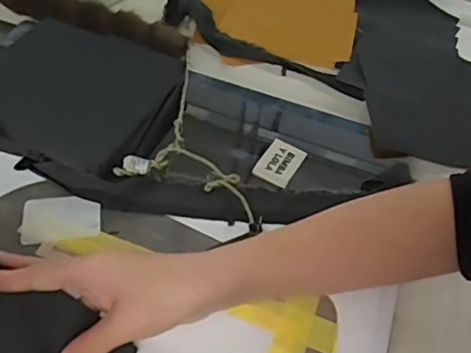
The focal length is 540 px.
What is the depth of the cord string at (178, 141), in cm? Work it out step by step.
Edge pixels: (138, 157), (258, 231)
True size ~ 13.7 cm
Apparent size = sqrt((258 - 138)**2 + (231 - 157)**2) = 141 px
Distance from the camera = focal length * true size / apparent size = 540 * 13.7 / 141 = 52.5 cm
